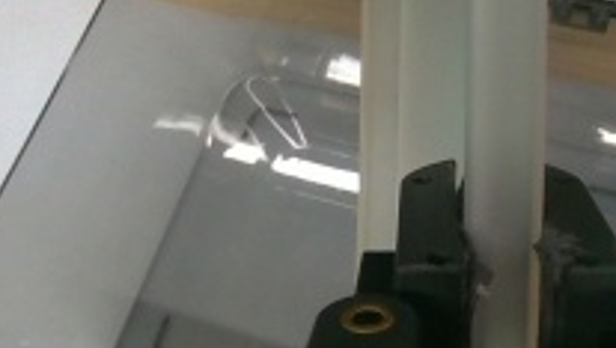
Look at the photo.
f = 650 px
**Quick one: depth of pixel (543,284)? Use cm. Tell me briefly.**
Approximately 7.7 cm.

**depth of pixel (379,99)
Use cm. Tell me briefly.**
Approximately 18.7 cm.

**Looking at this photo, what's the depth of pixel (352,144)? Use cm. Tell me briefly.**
Around 31.2 cm.

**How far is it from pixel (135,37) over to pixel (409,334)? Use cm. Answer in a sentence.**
They're about 22.3 cm apart.

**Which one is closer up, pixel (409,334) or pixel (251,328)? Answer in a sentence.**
Pretty sure it's pixel (409,334).

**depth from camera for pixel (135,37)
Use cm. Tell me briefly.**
Depth: 26.6 cm.

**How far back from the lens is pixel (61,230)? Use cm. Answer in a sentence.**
The camera is 26.1 cm from pixel (61,230).

